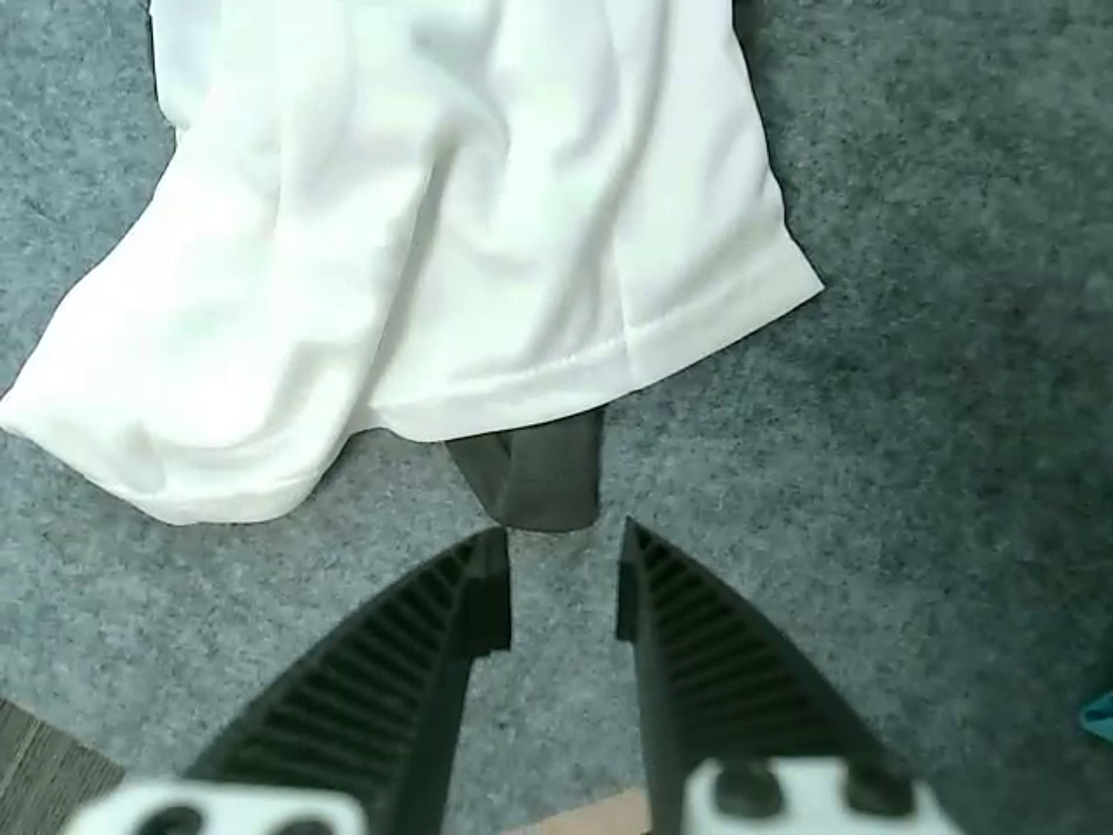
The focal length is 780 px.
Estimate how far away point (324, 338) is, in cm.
21.6
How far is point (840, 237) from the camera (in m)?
0.239
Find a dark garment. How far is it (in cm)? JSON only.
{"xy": [531, 479], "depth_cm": 24.2}
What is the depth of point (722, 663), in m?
0.098
